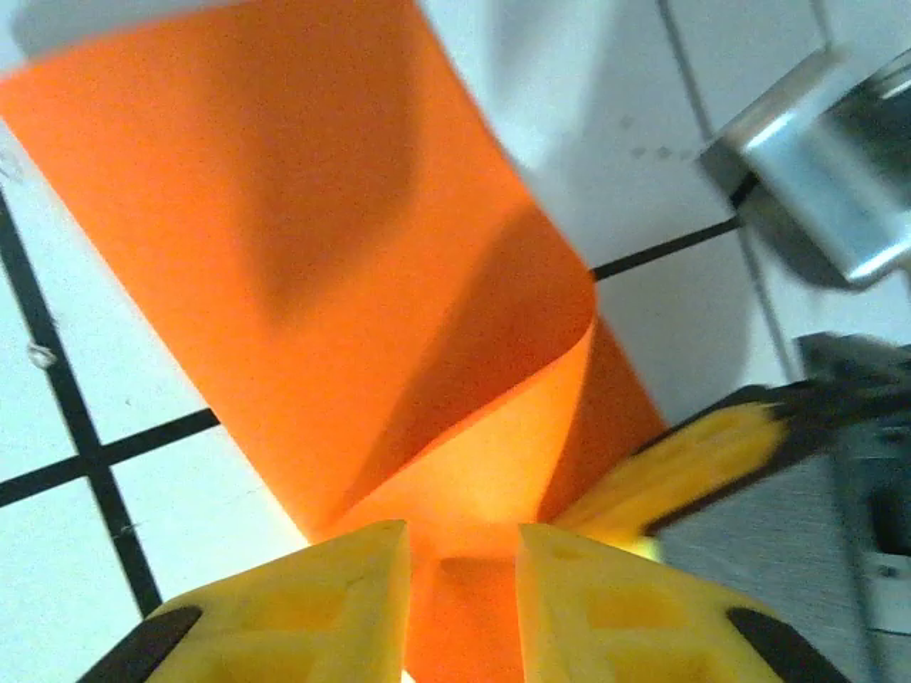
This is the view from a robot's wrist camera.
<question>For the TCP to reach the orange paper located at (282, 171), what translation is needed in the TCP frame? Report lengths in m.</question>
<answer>left by 0.039, up by 0.052, forward by 0.059</answer>
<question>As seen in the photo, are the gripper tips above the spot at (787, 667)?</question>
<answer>yes</answer>
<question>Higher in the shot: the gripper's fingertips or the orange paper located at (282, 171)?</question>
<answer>the orange paper located at (282, 171)</answer>
